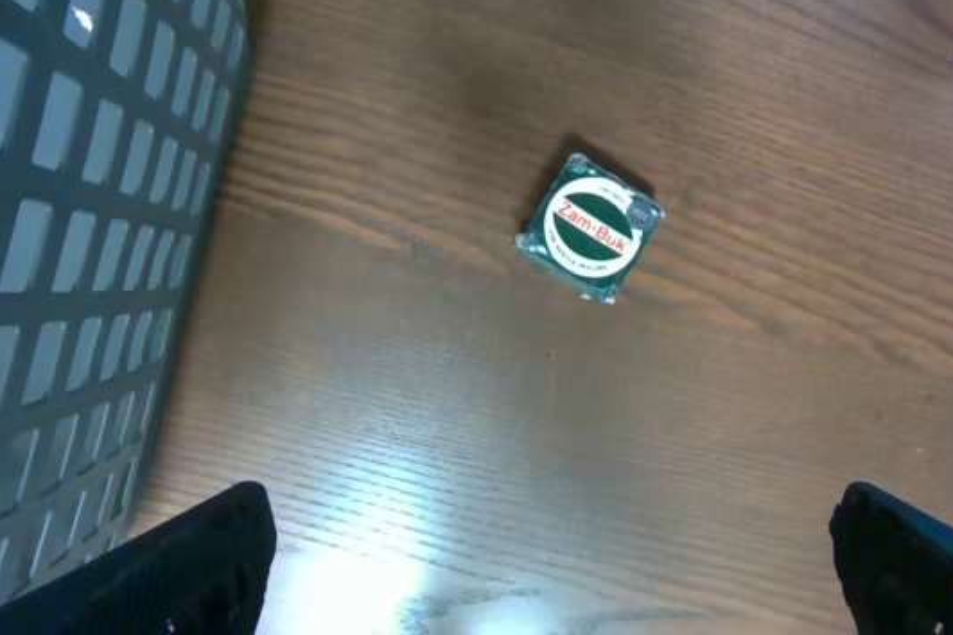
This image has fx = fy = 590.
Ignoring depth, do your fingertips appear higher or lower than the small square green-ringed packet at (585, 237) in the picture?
In the picture, the fingertips appear lower than the small square green-ringed packet at (585, 237).

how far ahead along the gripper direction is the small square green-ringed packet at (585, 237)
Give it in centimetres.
The small square green-ringed packet at (585, 237) is 23.9 centimetres ahead.

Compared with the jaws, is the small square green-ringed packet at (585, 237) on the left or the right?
The answer is right.

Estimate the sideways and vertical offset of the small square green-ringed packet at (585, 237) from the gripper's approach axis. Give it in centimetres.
The alignment correction needed for the small square green-ringed packet at (585, 237) in the gripper's frame is 2.1 centimetres right and 3.3 centimetres down.

